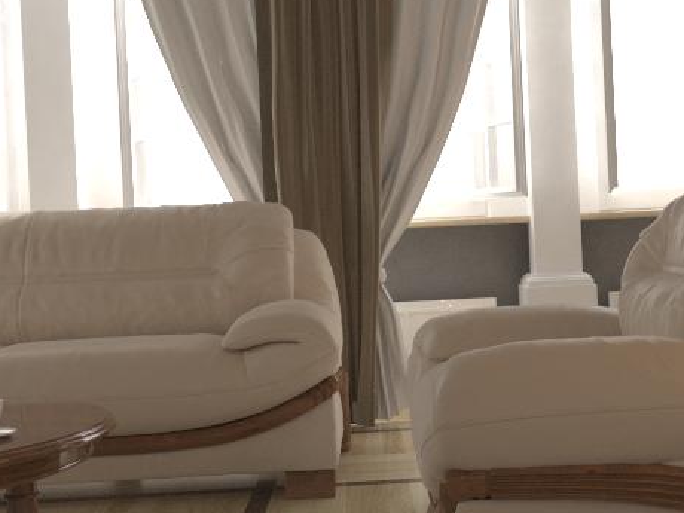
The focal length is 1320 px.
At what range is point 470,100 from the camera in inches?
236

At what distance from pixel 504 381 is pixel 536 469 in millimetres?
164

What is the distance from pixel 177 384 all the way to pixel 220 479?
548 millimetres

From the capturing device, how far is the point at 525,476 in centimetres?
233

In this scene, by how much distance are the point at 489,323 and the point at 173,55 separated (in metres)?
2.38

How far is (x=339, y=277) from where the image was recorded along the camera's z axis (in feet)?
17.1

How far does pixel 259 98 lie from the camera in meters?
5.18

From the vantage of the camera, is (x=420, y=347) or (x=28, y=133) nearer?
(x=420, y=347)

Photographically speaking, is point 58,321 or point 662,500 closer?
point 662,500

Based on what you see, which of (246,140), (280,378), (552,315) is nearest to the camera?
(552,315)

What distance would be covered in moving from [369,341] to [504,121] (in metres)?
1.12

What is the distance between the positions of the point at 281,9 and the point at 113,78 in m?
1.18

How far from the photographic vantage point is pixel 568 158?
557 centimetres

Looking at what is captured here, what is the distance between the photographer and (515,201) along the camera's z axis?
595 centimetres

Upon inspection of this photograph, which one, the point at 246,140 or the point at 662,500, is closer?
the point at 662,500

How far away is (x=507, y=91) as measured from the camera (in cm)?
593

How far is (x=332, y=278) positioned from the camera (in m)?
4.66

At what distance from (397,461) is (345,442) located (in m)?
0.30

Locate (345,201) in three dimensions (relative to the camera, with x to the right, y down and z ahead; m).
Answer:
(0.02, -0.22, 5.23)

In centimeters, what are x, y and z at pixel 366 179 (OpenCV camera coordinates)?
(10, -30, 515)

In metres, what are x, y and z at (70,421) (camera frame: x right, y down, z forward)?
(-0.60, 0.37, 2.98)

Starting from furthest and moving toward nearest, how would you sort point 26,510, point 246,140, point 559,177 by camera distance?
point 559,177 > point 246,140 > point 26,510

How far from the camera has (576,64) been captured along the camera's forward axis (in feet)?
19.4
